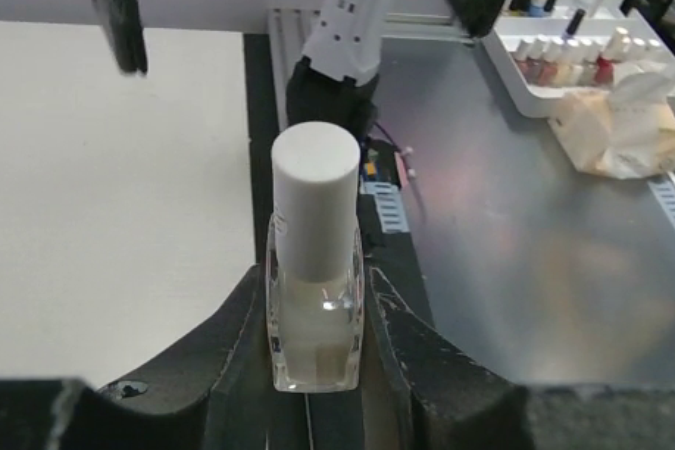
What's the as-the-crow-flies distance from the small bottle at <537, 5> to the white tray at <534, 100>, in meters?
0.209 m.
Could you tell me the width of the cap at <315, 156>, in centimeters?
1.5 cm.
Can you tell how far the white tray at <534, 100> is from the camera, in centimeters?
75.0 cm.
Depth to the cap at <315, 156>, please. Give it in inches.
4.0 in.
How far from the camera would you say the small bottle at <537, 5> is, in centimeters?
86.6 cm.
